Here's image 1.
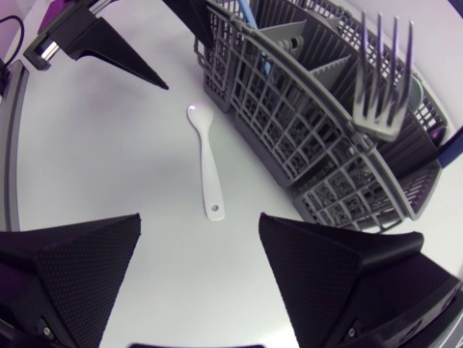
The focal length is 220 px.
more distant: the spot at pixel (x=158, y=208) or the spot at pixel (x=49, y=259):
spot at pixel (x=158, y=208)
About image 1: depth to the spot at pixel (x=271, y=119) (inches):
6.5
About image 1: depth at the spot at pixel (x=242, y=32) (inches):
4.9
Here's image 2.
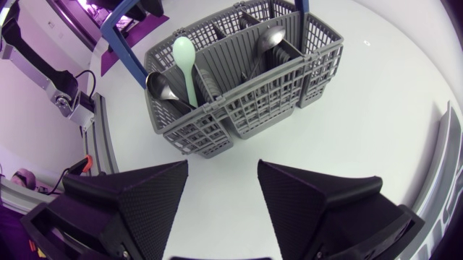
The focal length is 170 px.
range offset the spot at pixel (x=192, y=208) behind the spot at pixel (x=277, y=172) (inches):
5.0
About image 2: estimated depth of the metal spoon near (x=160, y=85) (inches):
6.8
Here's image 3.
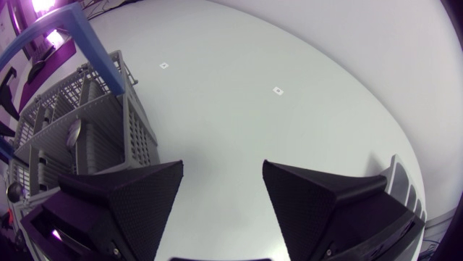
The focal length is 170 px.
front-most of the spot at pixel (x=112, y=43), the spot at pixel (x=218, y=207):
spot at pixel (x=218, y=207)
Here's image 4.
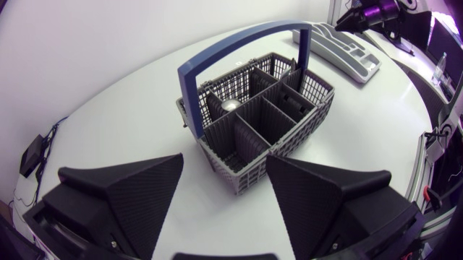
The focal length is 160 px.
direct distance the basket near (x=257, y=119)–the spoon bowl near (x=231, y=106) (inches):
2.3
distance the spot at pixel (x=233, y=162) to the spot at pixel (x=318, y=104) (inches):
6.8
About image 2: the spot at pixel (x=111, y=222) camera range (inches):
1.3
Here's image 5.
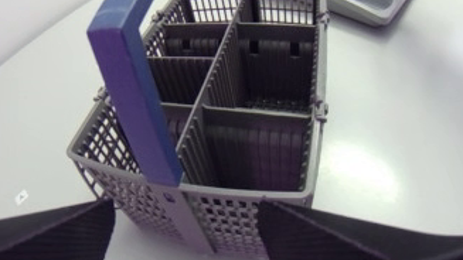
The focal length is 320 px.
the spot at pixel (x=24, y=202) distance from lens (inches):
12.0
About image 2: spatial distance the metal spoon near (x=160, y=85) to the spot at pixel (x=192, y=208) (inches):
6.9
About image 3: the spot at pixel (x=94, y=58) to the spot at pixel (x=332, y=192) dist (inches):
5.9
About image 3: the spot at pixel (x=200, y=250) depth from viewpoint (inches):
6.1
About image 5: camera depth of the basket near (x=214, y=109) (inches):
8.2
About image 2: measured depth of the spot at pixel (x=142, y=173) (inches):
2.8
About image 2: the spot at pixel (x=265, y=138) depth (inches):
9.1
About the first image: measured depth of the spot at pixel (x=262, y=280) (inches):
7.1
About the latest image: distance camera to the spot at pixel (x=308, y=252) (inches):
2.9
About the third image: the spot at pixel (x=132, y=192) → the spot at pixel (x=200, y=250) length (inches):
6.8
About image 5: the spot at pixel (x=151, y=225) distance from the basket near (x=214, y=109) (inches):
4.5
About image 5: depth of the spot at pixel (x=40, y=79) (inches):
18.0
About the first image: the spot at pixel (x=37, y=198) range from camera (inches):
6.7
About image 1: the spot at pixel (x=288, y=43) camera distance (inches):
6.5
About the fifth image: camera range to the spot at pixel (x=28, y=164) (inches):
13.4
